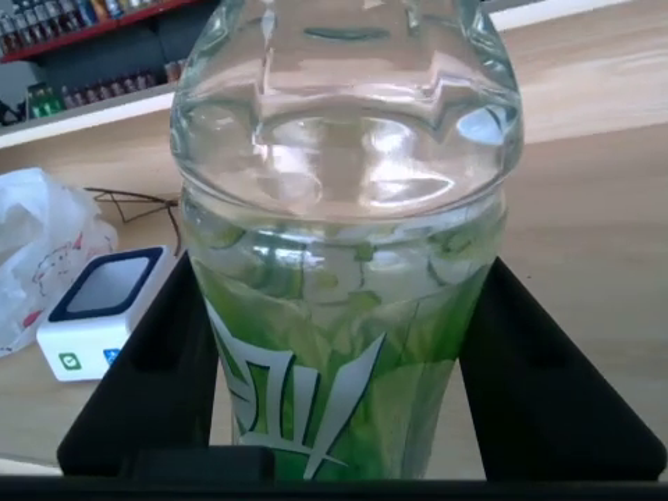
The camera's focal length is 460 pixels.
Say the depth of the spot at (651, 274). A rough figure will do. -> roughly 33 centimeters
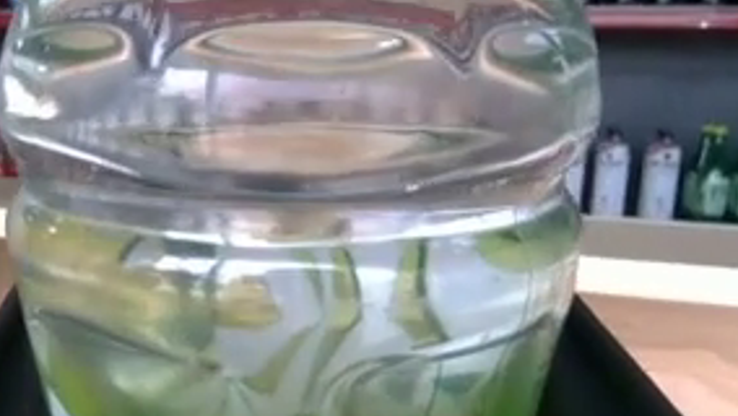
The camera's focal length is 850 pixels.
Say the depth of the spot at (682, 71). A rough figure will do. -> roughly 197 centimeters
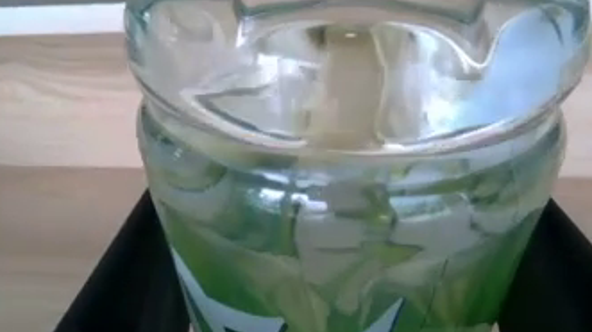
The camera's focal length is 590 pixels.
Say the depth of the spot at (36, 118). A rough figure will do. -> roughly 54 centimeters
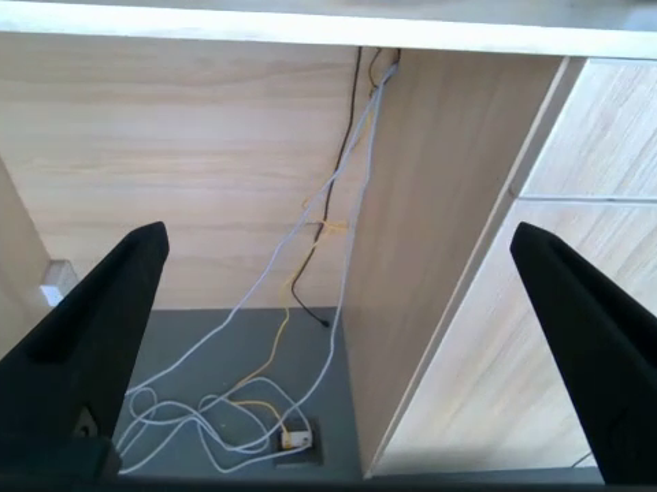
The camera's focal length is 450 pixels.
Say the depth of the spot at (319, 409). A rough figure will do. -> roughly 118 centimeters
